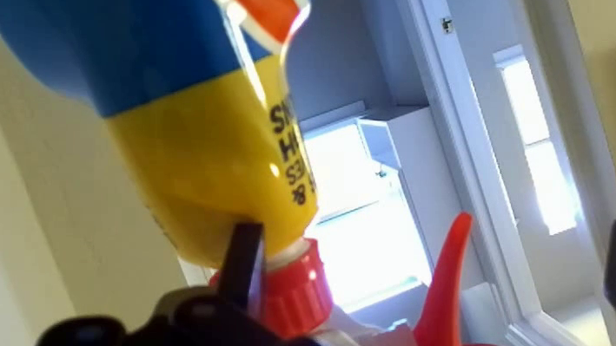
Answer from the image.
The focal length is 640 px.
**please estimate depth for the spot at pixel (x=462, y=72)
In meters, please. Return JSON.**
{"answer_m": 2.18}

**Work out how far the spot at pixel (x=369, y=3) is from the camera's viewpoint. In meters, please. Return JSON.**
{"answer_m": 2.76}

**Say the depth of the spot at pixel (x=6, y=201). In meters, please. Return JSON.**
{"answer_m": 1.10}

